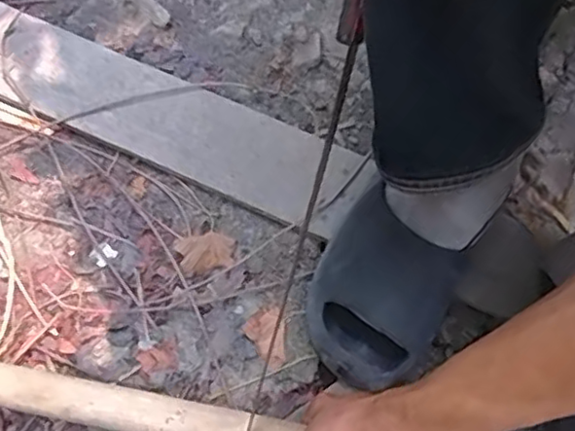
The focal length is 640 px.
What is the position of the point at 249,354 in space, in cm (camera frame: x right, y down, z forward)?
(-3.6, 13.1, 58.6)

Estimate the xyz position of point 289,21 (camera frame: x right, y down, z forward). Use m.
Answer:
(0.002, -0.208, 0.719)

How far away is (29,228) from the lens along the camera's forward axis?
2.073 ft

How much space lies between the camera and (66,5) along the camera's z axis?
72.5 centimetres

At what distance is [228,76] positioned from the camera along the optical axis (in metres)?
0.686

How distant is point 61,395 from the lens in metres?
0.507

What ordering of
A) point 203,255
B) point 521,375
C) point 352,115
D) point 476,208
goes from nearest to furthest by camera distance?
point 521,375 < point 476,208 < point 203,255 < point 352,115

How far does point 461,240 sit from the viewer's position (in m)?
0.534

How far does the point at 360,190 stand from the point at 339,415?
0.784 ft

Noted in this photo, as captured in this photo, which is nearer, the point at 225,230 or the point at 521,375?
the point at 521,375

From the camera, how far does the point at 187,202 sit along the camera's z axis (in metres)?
0.645

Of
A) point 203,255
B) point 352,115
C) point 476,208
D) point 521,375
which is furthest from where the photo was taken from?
point 352,115

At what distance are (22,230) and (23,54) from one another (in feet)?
0.608

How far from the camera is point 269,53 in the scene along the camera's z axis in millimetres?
702

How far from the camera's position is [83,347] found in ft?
1.939

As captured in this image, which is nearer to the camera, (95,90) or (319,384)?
(319,384)

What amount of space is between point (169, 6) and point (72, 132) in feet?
0.580

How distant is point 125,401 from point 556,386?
0.328m

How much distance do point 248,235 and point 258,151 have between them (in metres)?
0.087

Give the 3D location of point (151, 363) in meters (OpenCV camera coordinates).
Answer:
(-0.127, 0.138, 0.581)

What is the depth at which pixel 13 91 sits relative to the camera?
2.186 feet

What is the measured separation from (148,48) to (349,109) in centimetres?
22.6

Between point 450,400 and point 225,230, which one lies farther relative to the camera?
point 225,230
